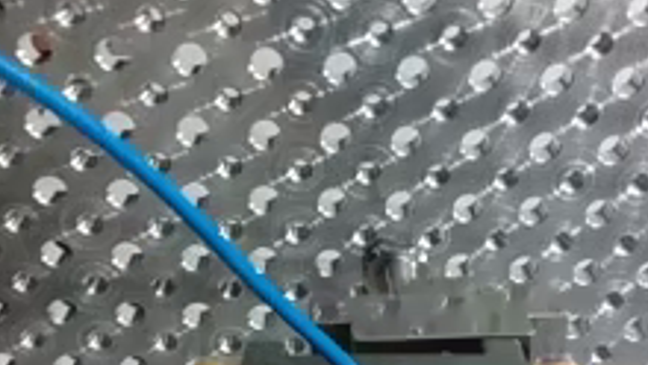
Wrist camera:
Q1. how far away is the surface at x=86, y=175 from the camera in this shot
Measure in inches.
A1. About 10.1 inches

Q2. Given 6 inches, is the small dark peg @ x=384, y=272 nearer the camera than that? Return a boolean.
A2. False

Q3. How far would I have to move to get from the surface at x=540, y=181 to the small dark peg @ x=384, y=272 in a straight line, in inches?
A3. About 2.1 inches

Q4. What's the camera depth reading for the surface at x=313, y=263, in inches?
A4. About 10.5 inches

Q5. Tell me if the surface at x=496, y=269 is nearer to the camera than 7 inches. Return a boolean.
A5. False

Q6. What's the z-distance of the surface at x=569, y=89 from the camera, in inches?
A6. About 9.7 inches

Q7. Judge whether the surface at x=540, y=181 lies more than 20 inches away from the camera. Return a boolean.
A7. False

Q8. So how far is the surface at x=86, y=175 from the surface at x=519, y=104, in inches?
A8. About 4.9 inches

